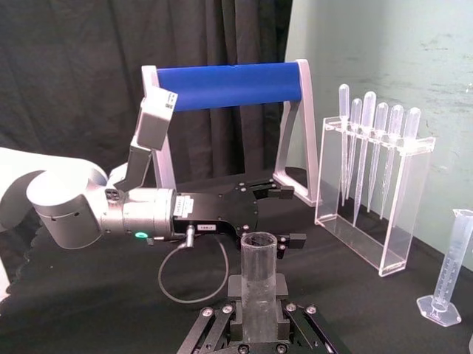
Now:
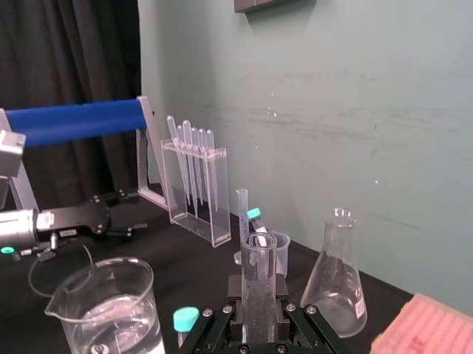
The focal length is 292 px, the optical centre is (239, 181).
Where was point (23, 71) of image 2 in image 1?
[175, 37]
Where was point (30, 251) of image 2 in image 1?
[163, 238]
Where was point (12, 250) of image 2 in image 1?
[145, 235]
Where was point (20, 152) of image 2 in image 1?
[168, 116]
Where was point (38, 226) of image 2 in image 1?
[175, 213]
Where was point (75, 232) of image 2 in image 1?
[214, 228]
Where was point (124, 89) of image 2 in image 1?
[271, 55]
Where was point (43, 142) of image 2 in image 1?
[189, 108]
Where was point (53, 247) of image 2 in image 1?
[189, 244]
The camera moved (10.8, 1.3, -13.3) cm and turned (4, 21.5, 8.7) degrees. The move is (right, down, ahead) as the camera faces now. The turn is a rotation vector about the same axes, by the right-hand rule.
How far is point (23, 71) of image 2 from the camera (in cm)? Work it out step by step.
Same point in image 1: (175, 37)
Lens distortion: small
Corrected for the turn = (175, 37) rotated by (-4, -21.5, -8.7) degrees = (23, 59)
Parallax in y = 59 - 71 = -12 px
Pixels from centre = 59 - 181 = -122 px
Depth = (focal length * move down - pixels from centre * move ahead) / parallax = (292 * 1.3 - (-122) * (-13.3)) / (-12) = (379.6 - 1622.6) / (-12) = -1243 / (-12) = 103.6 cm
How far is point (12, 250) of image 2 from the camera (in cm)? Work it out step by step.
Same point in image 1: (145, 235)
Lens distortion: small
Corrected for the turn = (145, 235) rotated by (-4, -21.5, -8.7) degrees = (11, 298)
Parallax in y = 298 - 250 = 48 px
Pixels from centre = 298 - 181 = 117 px
Depth = (focal length * move down - pixels from centre * move ahead) / parallax = (292 * 1.3 - 117 * (-13.3)) / 48 = (379.6 - (-1556.1)) / 48 = 1935.7 / 48 = 40.3 cm
